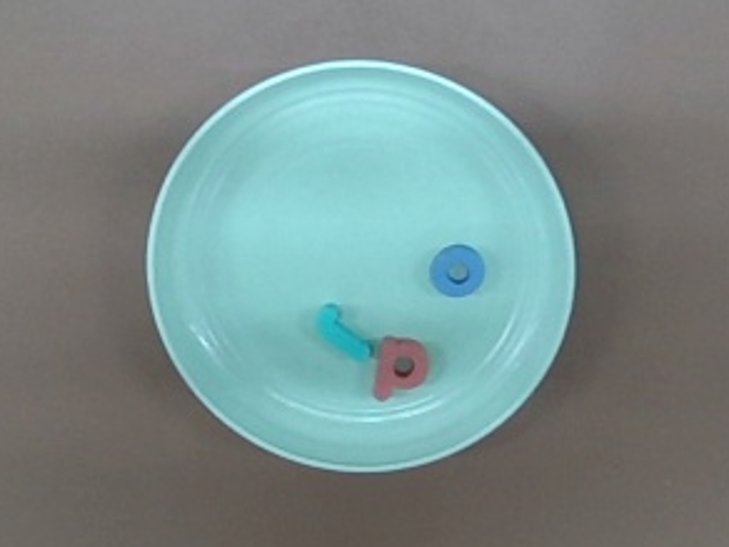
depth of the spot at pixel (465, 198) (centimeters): 45.8
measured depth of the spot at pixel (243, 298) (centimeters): 47.5
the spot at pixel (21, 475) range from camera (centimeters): 51.0
